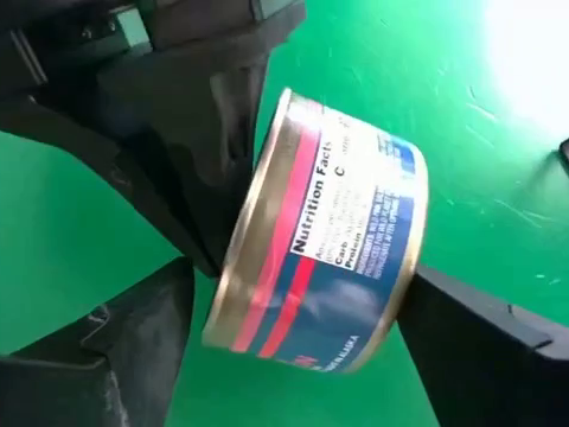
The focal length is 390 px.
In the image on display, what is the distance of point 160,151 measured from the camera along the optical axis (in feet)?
0.316

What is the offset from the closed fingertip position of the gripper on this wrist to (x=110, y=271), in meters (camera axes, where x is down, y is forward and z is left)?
(0.006, 0.048, 0.077)

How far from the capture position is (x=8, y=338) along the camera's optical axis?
14.4 centimetres

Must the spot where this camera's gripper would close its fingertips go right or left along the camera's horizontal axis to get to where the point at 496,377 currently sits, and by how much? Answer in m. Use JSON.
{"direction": "right", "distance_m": 0.032}

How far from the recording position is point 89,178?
17.0cm

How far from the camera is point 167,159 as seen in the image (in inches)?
3.85

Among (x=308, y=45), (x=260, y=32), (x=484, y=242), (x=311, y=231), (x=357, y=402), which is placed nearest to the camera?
(x=260, y=32)

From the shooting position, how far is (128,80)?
0.067m

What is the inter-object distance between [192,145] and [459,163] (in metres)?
0.153

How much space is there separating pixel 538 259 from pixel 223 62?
0.179m

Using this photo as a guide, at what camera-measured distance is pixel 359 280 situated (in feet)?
0.286

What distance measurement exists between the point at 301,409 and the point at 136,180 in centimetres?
10.8

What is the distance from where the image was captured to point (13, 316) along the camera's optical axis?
5.77 inches

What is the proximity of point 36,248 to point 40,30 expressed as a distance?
0.112 metres

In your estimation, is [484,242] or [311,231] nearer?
[311,231]

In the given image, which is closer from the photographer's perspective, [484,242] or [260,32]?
[260,32]

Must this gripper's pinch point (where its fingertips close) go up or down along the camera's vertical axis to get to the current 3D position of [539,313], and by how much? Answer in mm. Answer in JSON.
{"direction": "down", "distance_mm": 26}

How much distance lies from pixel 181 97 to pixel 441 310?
0.225 ft

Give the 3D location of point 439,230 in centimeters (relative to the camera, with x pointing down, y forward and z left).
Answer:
(0.8, 18.1, -7.1)

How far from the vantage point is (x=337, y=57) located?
21.0 cm

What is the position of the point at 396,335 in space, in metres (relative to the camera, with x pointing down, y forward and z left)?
(0.050, 0.162, -0.046)

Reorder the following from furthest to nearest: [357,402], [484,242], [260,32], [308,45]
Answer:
1. [308,45]
2. [484,242]
3. [357,402]
4. [260,32]

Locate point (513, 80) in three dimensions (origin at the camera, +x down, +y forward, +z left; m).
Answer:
(-0.074, 0.218, -0.126)

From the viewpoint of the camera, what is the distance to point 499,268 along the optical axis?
17.7 cm

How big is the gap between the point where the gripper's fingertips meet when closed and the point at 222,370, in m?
0.065

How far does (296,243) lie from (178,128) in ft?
0.115

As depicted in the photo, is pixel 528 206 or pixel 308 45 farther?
pixel 308 45
